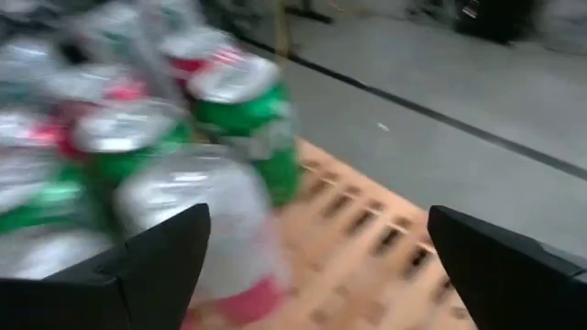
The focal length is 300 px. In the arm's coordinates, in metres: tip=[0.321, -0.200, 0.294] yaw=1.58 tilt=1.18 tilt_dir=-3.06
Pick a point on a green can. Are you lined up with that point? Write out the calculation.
Green can: at (43, 192)
Where the gripper would land if lowered straight down: below the image
Error right in the image ~ -0.158 m
Error up in the image ~ 0.041 m
Image right, in the arm's axes = (cos(yaw), sin(yaw)) = (cos(1.58), sin(1.58)) = (-0.009, 1.000)
Image up, in the arm's axes = (-sin(yaw), cos(yaw)) = (-1.000, -0.009)
Move = error right * image right + error up * image up = -0.158 * (-0.009, 1.000) + 0.041 * (-1.000, -0.009) = (-0.040, -0.158) m
Target = tip + move = (0.321, -0.200) + (-0.040, -0.158) = (0.281, -0.358) m
Distance to move = sqrt((-0.040)**2 + (-0.158)**2) = 0.163 m
Lined up (within 0.02 m)? 0.163 >= 0.02, so no
